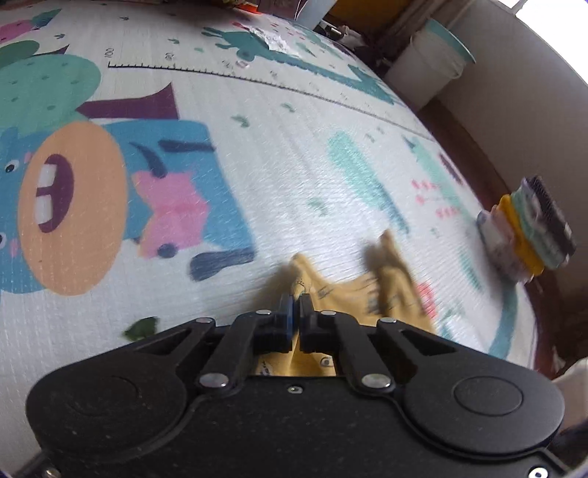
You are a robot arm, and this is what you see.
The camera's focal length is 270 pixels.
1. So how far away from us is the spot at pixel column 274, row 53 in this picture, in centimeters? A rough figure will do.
52 centimeters
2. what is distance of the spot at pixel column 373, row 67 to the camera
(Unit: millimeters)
1210 millimeters
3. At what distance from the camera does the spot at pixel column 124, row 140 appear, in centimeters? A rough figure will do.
21 centimeters
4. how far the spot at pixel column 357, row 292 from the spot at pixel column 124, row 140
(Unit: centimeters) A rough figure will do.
27 centimeters
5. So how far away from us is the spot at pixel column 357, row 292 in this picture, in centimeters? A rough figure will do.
26 centimeters
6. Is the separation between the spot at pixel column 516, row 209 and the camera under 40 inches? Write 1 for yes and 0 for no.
1
